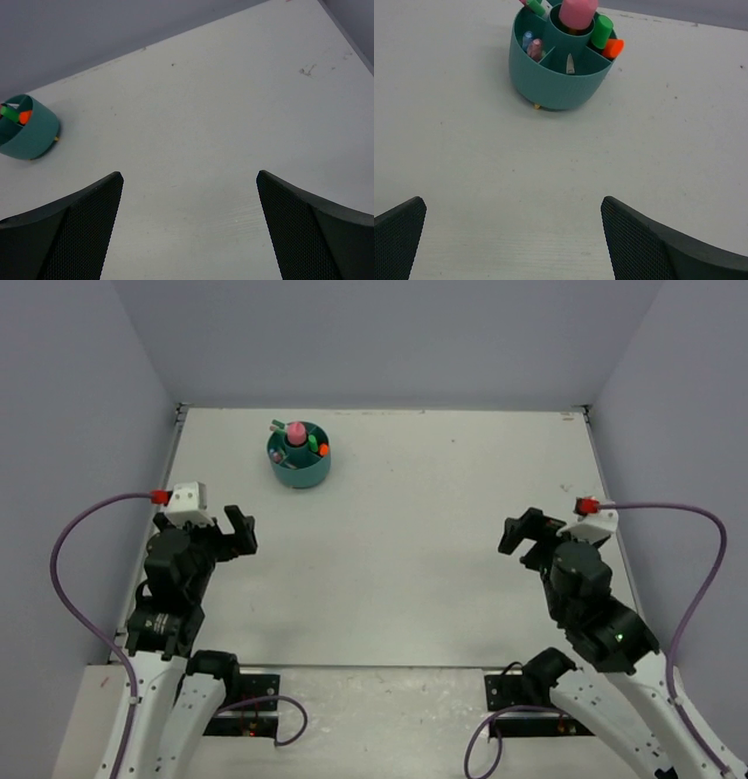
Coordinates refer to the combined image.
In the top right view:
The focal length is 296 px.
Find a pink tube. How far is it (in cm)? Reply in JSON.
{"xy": [578, 6], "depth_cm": 34.4}
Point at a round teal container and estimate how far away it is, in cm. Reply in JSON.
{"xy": [559, 79], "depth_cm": 38.0}
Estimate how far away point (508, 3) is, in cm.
54.7
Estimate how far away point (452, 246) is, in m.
0.35
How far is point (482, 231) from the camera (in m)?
0.37
